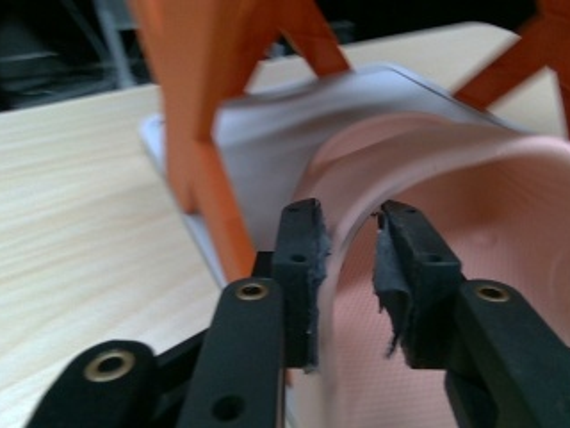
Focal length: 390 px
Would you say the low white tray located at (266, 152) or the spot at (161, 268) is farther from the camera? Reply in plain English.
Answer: Given the low white tray located at (266, 152) and the spot at (161, 268), the farther one from the lens is the low white tray located at (266, 152).
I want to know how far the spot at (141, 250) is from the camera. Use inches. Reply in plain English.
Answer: In camera coordinates, the spot at (141, 250) has a depth of 8.3 inches.
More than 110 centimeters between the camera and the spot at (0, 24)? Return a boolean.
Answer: True
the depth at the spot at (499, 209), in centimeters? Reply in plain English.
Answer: Along the camera's viewing axis, the spot at (499, 209) is 16.5 centimeters out.
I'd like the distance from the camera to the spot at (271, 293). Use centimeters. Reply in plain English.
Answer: The spot at (271, 293) has a depth from the camera of 7.1 centimeters.
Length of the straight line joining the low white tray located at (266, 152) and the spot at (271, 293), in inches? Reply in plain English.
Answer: The low white tray located at (266, 152) and the spot at (271, 293) are 7.7 inches apart.
